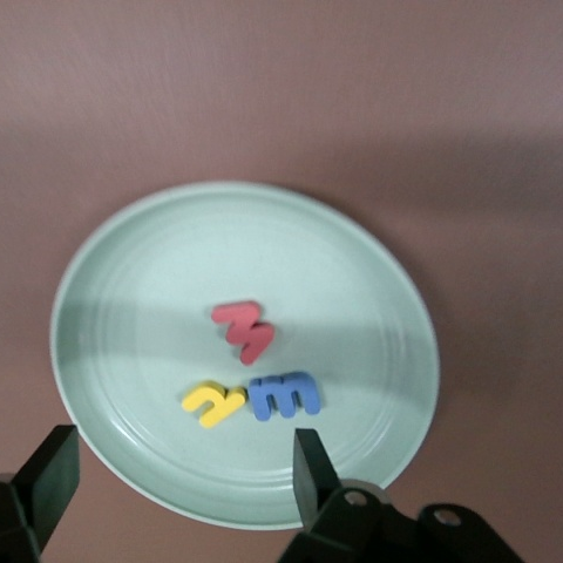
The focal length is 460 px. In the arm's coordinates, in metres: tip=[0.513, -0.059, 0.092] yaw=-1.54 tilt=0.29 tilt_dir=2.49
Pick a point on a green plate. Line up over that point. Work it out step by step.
Green plate: pixel (129, 271)
Where the gripper would land: (227, 346)
Gap right in the picture: about -0.053 m
Gap up in the picture: about 0.043 m
Picture right, in the arm's axes = (cos(yaw), sin(yaw)) = (cos(-1.54), sin(-1.54)) = (0.031, -1.000)
Picture up, in the arm's axes = (-sin(yaw), cos(yaw)) = (1.000, 0.031)
Move = gap right * picture right + gap up * picture up = -0.053 * (0.031, -1.000) + 0.043 * (1.000, 0.031) = (0.041, 0.054) m
Target = tip + move = (0.513, -0.059) + (0.041, 0.054) = (0.554, -0.005) m
Distance to move = sqrt(0.041^2 + 0.054^2) = 0.068 m
Lined up to begin with (within 0.02 m)? 0.068 >= 0.02, so no
